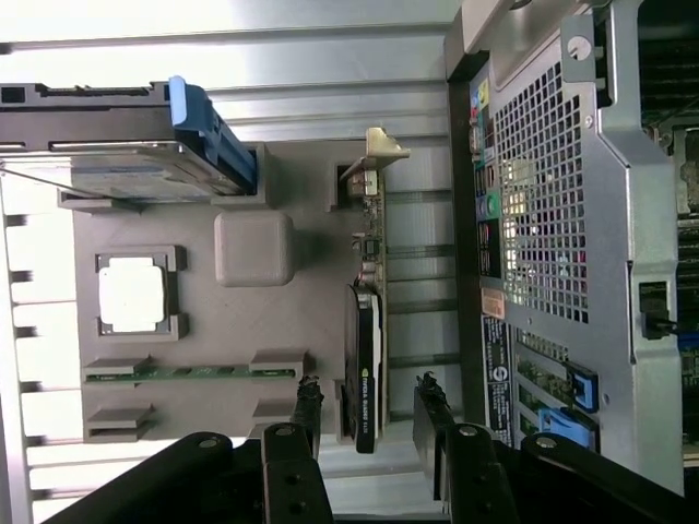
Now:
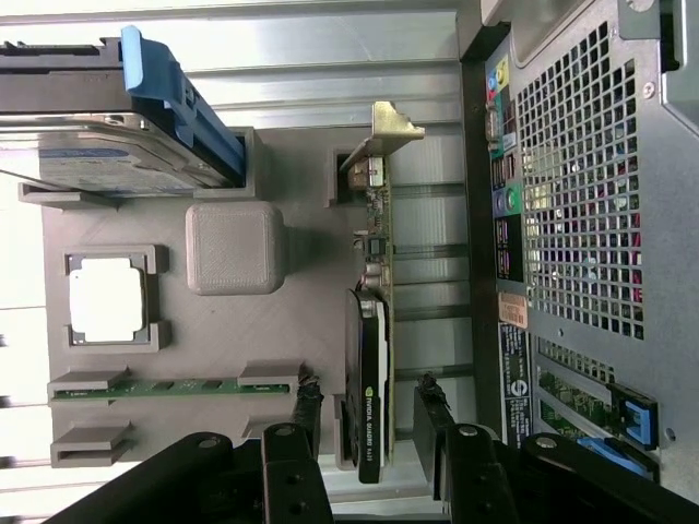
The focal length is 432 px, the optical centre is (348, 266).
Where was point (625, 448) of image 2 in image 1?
[575, 414]
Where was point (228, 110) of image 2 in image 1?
[240, 125]
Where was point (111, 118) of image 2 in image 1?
[157, 145]
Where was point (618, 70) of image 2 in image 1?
[568, 102]
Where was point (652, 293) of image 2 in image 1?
[593, 285]
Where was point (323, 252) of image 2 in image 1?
[325, 252]
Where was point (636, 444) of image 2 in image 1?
[583, 410]
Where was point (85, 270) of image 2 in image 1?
[113, 267]
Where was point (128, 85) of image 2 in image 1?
[174, 121]
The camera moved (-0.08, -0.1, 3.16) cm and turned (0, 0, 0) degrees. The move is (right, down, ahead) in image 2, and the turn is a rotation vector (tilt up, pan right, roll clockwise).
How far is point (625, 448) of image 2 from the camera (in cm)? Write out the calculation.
Same point in image 1: (575, 414)
Lens distortion: small
With the camera's turn undone = (575, 414) rotated by (0, 0, 0) degrees = (575, 414)
Parallax in x = 575 − 625 = -50 px
Pixels from centre = 575 − 348 = 227 px
Depth = (focal length × move right − pixels from centre × move ahead) / parallax = (432 × (-0.08) − 227 × 3.16) / (-50) = (-34.56 − 717.32) / (-50) = -751.88 / (-50) = 15.0 cm
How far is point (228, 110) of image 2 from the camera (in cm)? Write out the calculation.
Same point in image 1: (240, 125)
Lens distortion: small
With the camera's turn undone = (240, 125) rotated by (0, 0, 0) degrees = (240, 125)
Parallax in y = 125 − 110 = 15 px
Pixels from centre = 125 − 266 = -141 px
Depth = (focal length × move down − pixels from centre × move ahead) / parallax = (432 × (-0.1) − (-141) × 3.16) / 15 = (-43.2 − (-445.56)) / 15 = 402.36 / 15 = 26.8 cm
